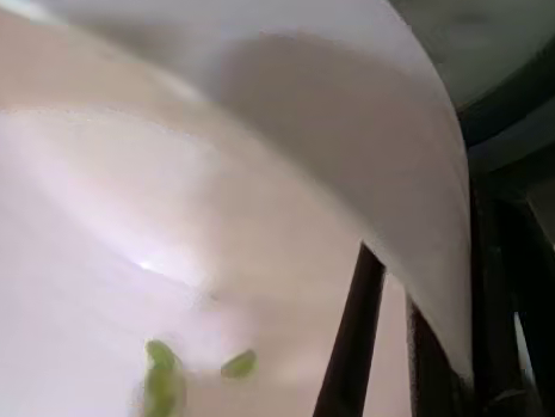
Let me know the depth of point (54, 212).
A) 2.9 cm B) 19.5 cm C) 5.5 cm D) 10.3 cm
B)
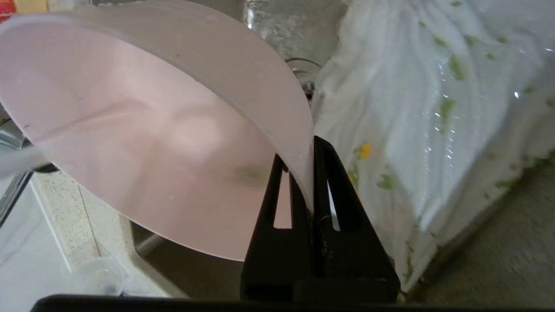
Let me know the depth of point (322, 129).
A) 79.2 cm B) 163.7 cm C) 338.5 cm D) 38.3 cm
D)
